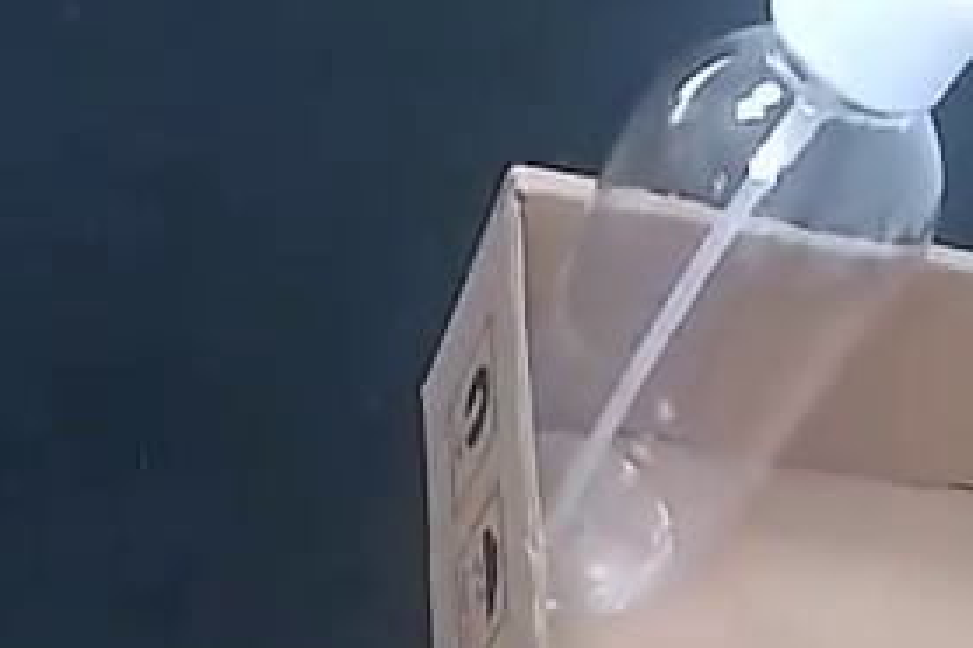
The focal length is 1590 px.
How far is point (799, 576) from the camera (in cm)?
28.4
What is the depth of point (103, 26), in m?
0.328
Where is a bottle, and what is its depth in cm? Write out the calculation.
Position in the image: (764, 204)
Edge pixels: (701, 53), (937, 217)
Apparent span = √((937 − 701)² + (217 − 53)²) = 287 px
Actual span ≈ 3.6 cm
Distance from the camera = focal length × actual span / apparent span = 1590 × 3.6 / 287 = 19.9 cm
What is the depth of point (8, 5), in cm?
32.6
